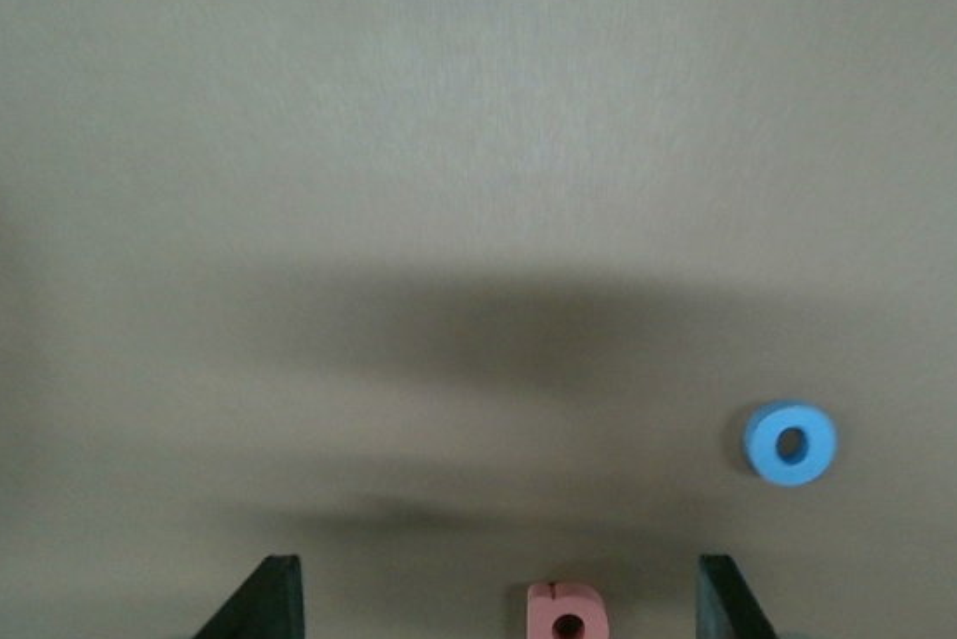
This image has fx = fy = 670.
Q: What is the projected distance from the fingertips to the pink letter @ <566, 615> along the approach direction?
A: The pink letter @ <566, 615> is 4.2 centimeters ahead.
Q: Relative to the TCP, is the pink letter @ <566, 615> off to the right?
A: Yes.
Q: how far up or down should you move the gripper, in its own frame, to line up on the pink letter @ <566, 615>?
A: You'd move 3.6 centimeters down.
